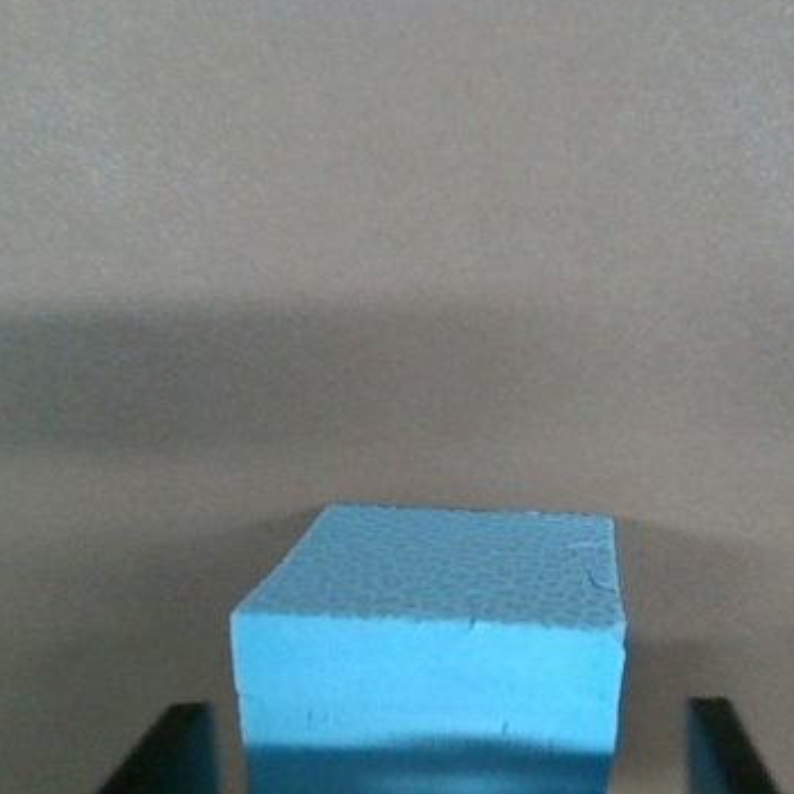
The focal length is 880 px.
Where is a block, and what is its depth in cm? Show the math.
Position in the image: (426, 658)
Opposite edges: (242, 726), (615, 726)
Size in pixels = 615 - 242 = 373 px
Real size ≈ 5.3 cm
Depth = focal length · real size / size in pixels = 880 · 5.3 / 373 = 12.5 cm
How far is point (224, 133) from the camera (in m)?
0.170
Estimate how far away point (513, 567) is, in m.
0.147
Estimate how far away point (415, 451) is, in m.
0.179
